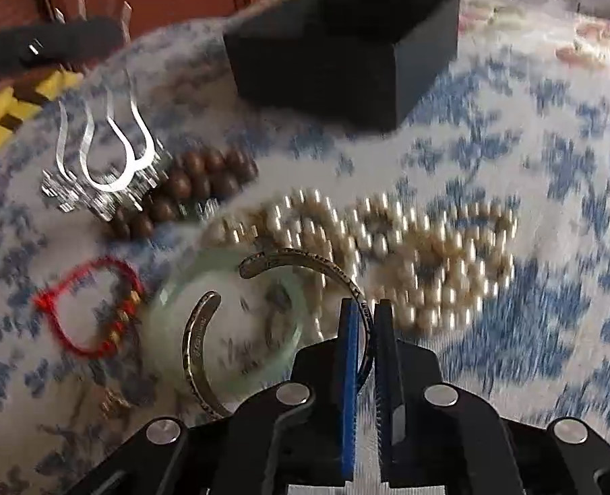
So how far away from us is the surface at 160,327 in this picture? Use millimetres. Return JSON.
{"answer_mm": 178}
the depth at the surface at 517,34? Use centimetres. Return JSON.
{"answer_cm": 92.7}
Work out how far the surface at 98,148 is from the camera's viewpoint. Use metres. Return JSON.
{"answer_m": 0.290}
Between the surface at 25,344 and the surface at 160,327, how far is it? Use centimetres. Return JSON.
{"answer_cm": 8.9}
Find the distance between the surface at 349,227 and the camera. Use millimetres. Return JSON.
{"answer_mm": 192}
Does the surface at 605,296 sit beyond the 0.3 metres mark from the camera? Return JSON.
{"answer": false}
